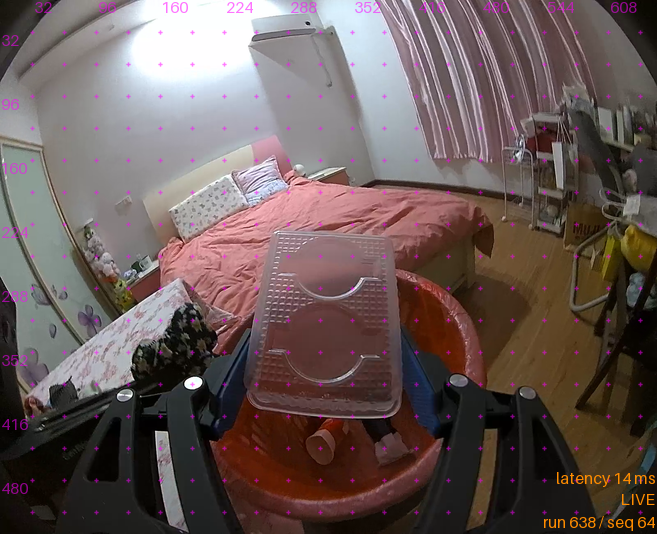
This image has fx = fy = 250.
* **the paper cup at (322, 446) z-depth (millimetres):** 290
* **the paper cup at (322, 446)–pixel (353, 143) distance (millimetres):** 2998
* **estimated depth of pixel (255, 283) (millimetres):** 880
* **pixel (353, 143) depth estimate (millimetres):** 2729
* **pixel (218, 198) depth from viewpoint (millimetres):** 1954
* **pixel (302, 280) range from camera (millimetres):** 103
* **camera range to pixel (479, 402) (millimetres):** 58
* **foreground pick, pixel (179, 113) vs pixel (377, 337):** pixel (377, 337)
